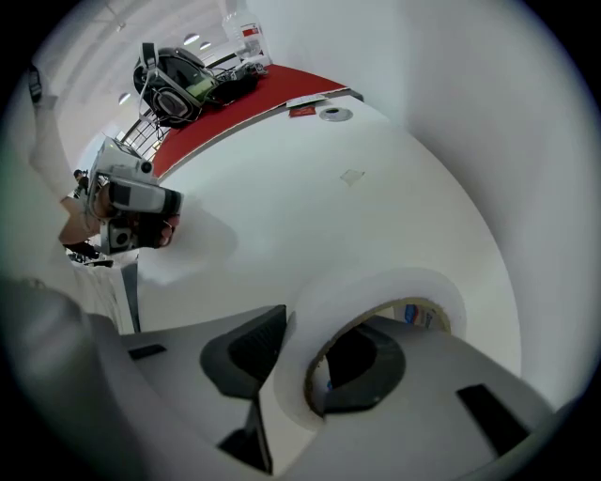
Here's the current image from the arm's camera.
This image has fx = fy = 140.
Q: Is it the case that point (183,266) lies farther from the camera than point (325,273)? Answer yes or no.
A: Yes
Q: Which is further into the scene, point (344,212) or point (370,142)? Answer in a sentence.
A: My answer is point (370,142).
Q: Please tell me the depth of point (385,144) as seen from the camera. Answer in a sentence.
A: That's 187 mm.
Q: Need depth of point (317,250) from the camera. Answer in a sentence.
A: It's about 148 mm away.
Q: Are the camera and point (422,163) separated by more than 130 mm? Answer yes or no.
A: Yes
